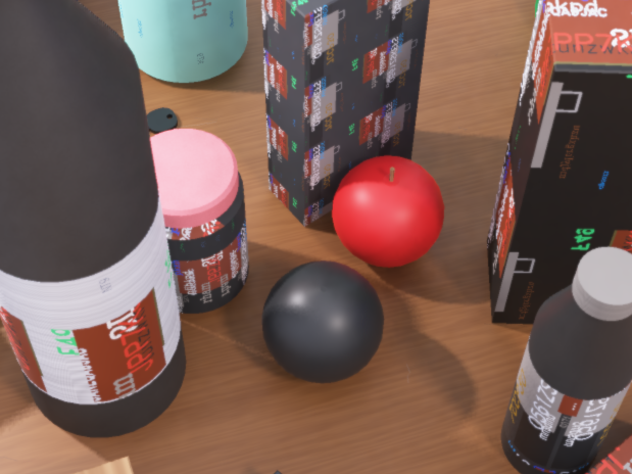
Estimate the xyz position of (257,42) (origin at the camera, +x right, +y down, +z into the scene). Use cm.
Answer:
(-4.0, -13.3, 81.9)

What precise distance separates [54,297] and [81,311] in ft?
0.053

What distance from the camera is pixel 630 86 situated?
0.523 metres

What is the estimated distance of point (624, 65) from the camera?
518 millimetres

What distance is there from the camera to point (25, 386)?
666mm

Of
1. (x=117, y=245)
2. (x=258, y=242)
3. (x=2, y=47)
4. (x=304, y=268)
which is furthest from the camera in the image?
(x=258, y=242)

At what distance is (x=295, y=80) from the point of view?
0.631 meters

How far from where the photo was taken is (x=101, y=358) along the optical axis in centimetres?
58.0

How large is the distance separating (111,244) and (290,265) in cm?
21.2

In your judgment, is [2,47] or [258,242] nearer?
[2,47]

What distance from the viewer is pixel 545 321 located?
549 mm

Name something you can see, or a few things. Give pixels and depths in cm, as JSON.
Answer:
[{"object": "jar", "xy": [202, 218], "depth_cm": 61.9}, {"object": "ball", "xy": [323, 322], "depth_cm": 61.9}, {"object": "bottle", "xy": [577, 368], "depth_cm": 53.9}]

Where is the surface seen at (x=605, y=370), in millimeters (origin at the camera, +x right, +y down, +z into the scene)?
(131, 60, 537)

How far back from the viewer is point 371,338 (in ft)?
2.075

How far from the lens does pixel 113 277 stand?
53.3cm

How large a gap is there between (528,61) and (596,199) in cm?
7.6

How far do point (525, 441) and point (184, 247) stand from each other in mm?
204

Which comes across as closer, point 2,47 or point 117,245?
point 2,47
